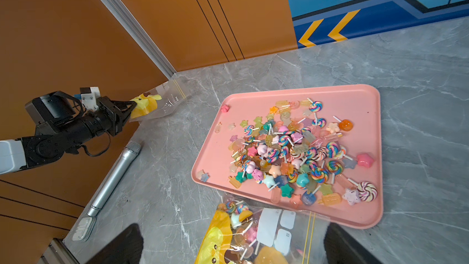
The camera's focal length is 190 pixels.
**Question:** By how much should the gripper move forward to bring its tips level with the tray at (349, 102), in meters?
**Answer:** 0.311 m forward.

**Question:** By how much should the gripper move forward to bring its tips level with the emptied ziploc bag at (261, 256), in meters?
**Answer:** 0.106 m forward.

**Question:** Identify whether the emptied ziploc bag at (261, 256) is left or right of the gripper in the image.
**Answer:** Right, no doubt.

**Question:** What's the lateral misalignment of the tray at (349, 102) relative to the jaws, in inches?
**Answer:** About 9.6 in to the right.

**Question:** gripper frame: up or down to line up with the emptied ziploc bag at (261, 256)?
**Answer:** Shift down.

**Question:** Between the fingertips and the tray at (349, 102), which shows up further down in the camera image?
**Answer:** In the camera image, the fingertips appear further down.

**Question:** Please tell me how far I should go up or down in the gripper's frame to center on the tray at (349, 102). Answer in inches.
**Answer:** Go 1.7 in down.

